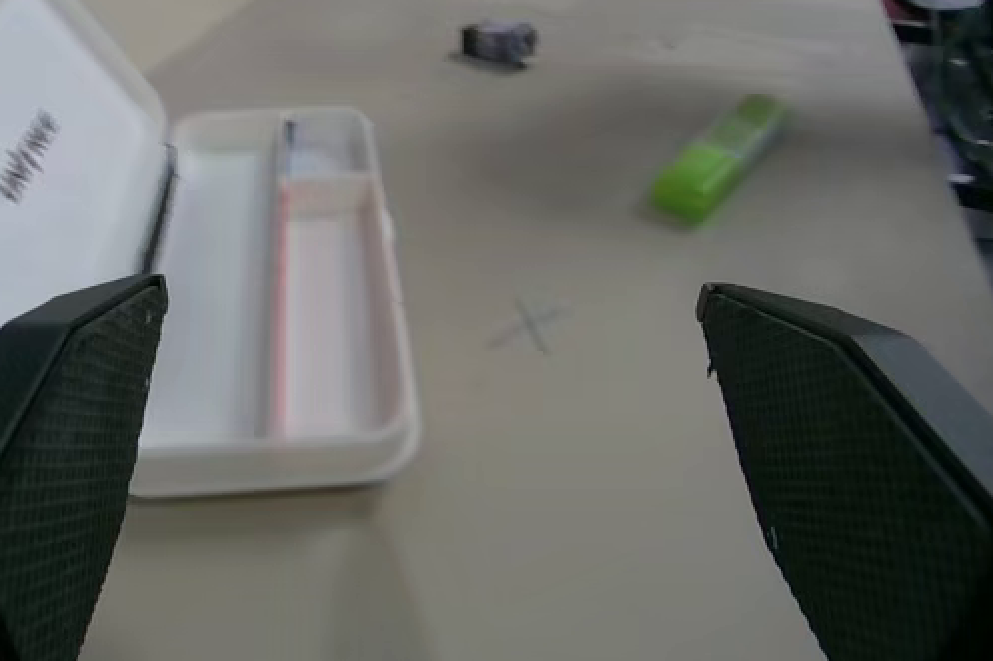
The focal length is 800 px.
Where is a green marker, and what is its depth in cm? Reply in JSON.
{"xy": [705, 173], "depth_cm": 30.0}
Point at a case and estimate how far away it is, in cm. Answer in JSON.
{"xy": [7, 173], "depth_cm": 21.8}
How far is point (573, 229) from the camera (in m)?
0.281
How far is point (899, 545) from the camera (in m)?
0.065
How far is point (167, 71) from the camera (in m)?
0.374
